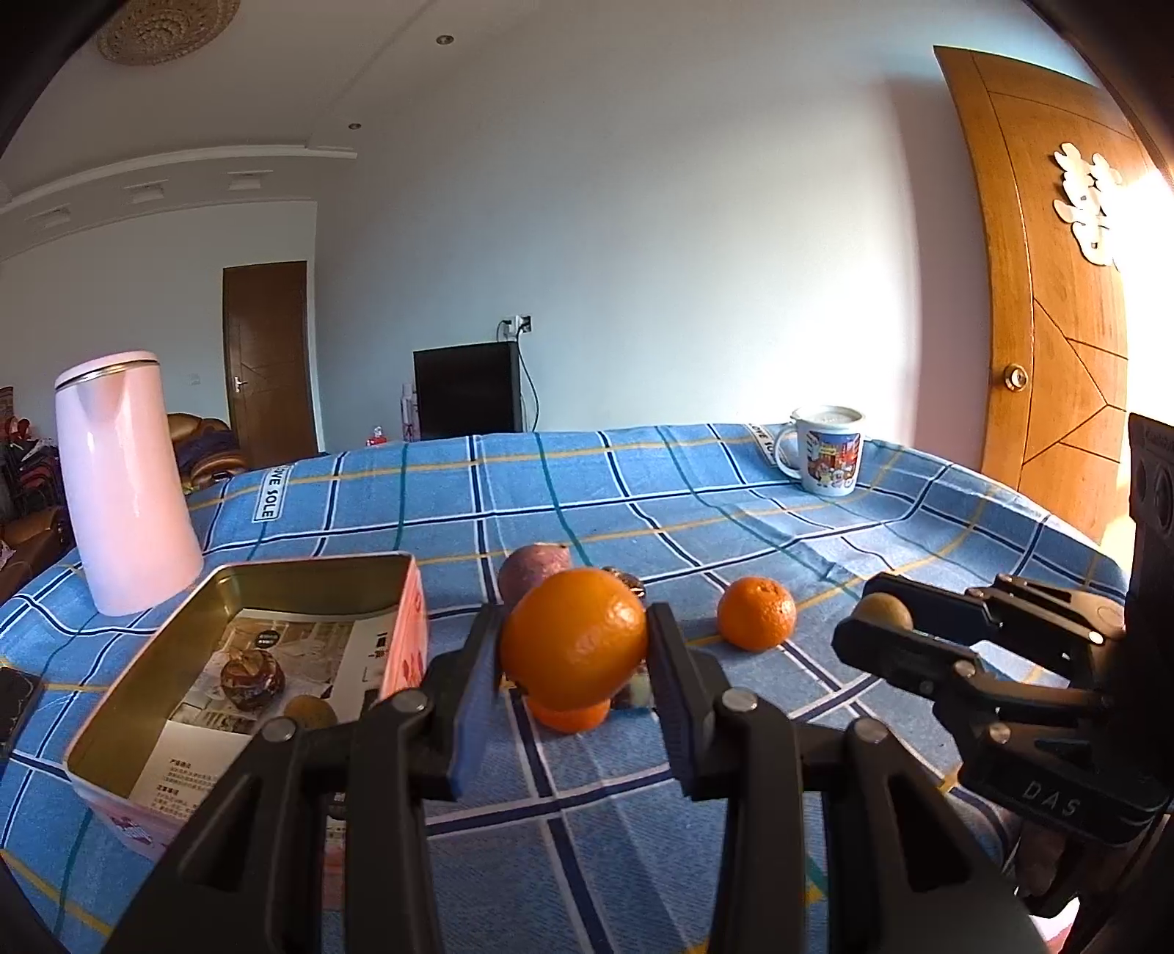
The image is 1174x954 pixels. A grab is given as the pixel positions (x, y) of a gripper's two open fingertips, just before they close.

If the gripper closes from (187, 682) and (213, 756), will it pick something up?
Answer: No

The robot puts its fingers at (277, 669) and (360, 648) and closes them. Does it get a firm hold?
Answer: No

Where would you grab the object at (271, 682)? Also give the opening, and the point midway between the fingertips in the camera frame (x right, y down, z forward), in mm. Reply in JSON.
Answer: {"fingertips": [[202, 696], [315, 678]], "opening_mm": 74, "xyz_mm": [-170, 100, 180]}

